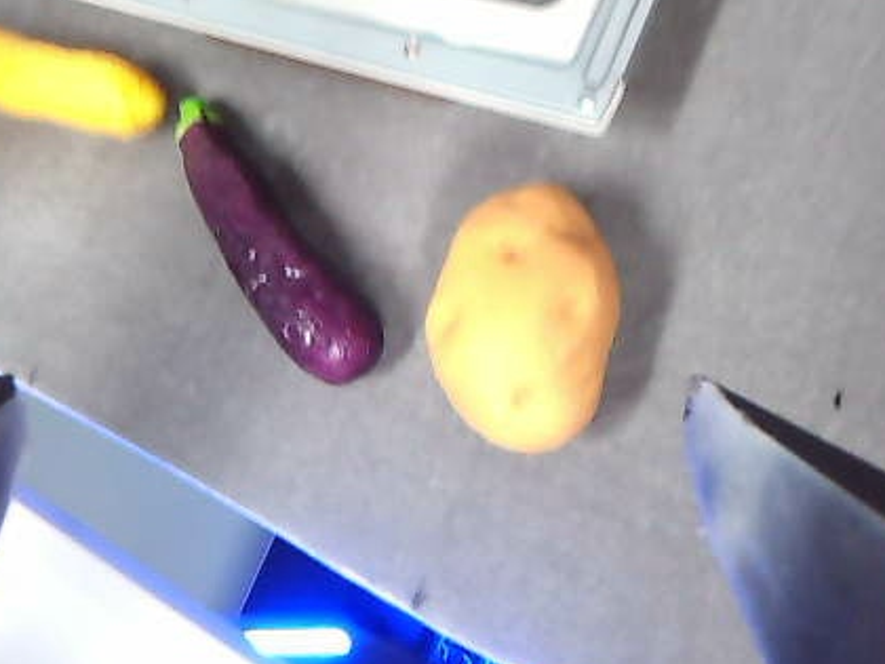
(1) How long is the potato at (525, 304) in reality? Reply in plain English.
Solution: The real-world length of the potato at (525, 304) comes to approximately 9.1 centimetres.
